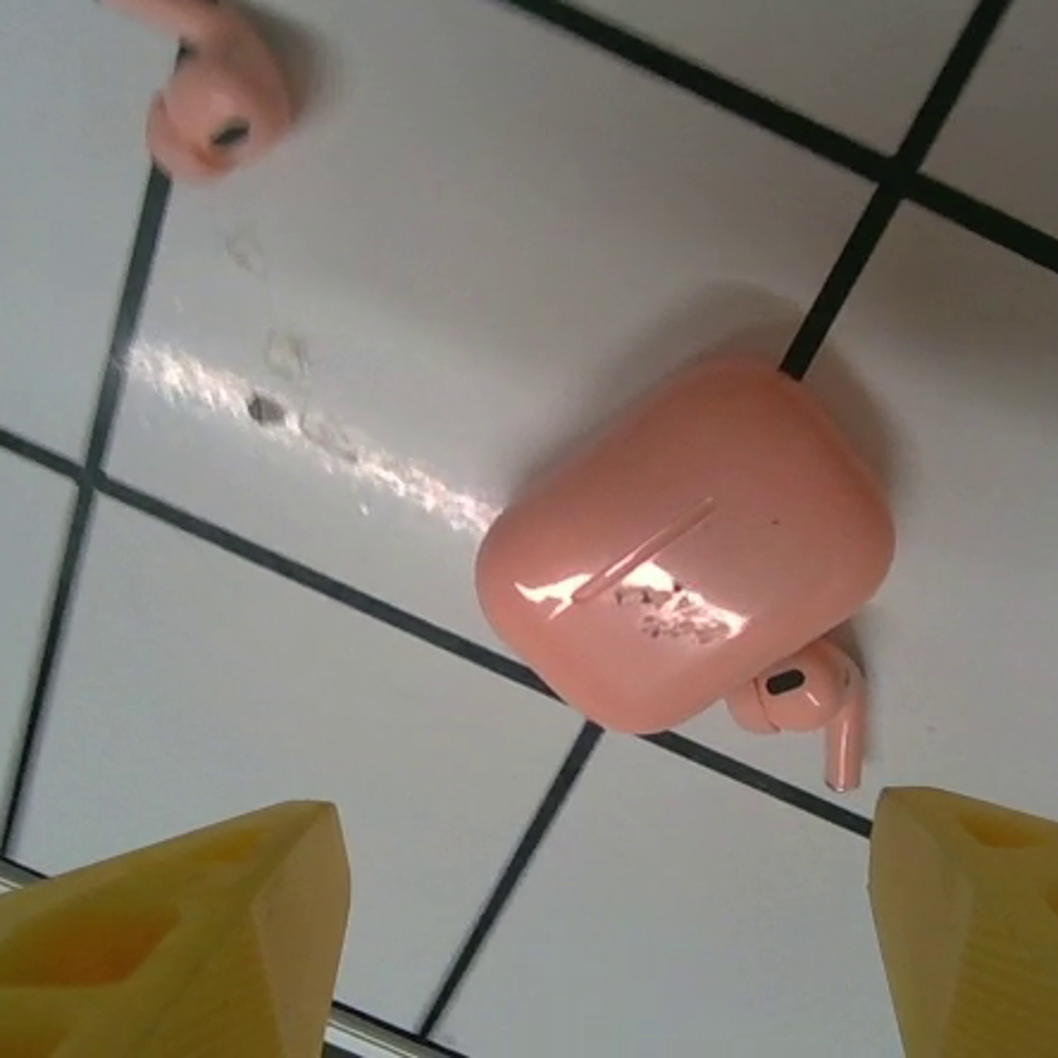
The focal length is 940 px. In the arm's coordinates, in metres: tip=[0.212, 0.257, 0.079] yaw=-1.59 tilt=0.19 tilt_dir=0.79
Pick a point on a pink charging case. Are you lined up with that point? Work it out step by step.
Pink charging case: pixel (670, 575)
Where the gripper would land: (644, 626)
Error right in the picture ~ 0.003 m
Error up in the picture ~ 0.009 m
Picture right, in the arm's axes = (cos(yaw), sin(yaw)) = (cos(-1.59), sin(-1.59)) = (-0.019, -1.000)
Picture up, in the arm's axes = (-sin(yaw), cos(yaw)) = (1.000, -0.019)
Move = error right * picture right + error up * picture up = 0.003 * (-0.019, -1.000) + 0.009 * (1.000, -0.019) = (0.009, -0.003) m
New position = tip + move = (0.212, 0.257) + (0.009, -0.003) = (0.221, 0.254) m
Distance to move = sqrt(0.009**2 + (-0.003)**2) = 0.009 m
Lined up (within 0.02 m)? 0.009 < 0.02, so yes
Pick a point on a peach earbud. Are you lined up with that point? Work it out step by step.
Peach earbud: pixel (220, 110)
Where the gripper would land: (644, 626)
Error right in the picture ~ -0.058 m
Error up in the picture ~ 0.073 m
Picture right, in the arm's axes = (cos(yaw), sin(yaw)) = (cos(-1.59), sin(-1.59)) = (-0.019, -1.000)
Picture up, in the arm's axes = (-sin(yaw), cos(yaw)) = (1.000, -0.019)
Move = error right * picture right + error up * picture up = -0.058 * (-0.019, -1.000) + 0.073 * (1.000, -0.019) = (0.074, 0.057) m
New position = tip + move = (0.212, 0.257) + (0.074, 0.057) = (0.286, 0.314) m
Distance to move = sqrt(0.074**2 + 0.057**2) = 0.093 m
Lined up (within 0.02 m)? 0.093 >= 0.02, so no
